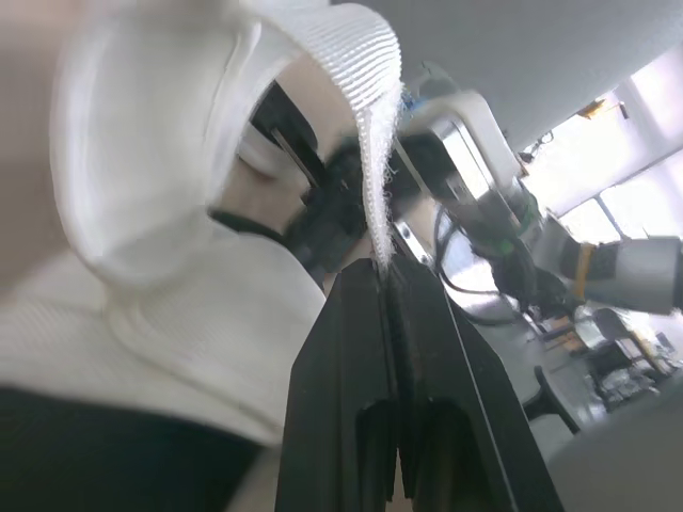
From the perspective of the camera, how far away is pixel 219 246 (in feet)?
0.550

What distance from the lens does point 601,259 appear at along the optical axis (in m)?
0.354

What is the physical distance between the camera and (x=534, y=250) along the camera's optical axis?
0.368 m

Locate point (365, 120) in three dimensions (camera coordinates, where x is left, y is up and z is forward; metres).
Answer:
(-0.004, 0.024, 0.077)

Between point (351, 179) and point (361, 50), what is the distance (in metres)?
0.152

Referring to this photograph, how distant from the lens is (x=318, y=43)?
0.245ft

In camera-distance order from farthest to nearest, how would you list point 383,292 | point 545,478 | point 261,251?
point 261,251
point 383,292
point 545,478

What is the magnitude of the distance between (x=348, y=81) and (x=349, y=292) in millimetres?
37

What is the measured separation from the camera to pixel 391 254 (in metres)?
0.085

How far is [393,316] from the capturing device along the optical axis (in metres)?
0.071

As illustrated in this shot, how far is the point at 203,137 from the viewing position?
15.7 cm

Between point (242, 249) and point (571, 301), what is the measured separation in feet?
1.057

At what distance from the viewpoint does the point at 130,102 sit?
120 millimetres

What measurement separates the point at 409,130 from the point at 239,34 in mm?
91

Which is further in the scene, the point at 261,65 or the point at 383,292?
the point at 261,65

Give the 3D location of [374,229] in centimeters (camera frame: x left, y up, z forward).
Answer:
(-0.6, 0.4, 8.4)

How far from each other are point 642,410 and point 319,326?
0.314m

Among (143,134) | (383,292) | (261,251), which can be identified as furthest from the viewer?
(261,251)

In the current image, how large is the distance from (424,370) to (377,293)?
0.058 ft

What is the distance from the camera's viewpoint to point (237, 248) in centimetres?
17.3

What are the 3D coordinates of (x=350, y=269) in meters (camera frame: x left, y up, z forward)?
(-0.001, -0.003, 0.081)

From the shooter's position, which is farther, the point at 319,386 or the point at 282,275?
the point at 282,275
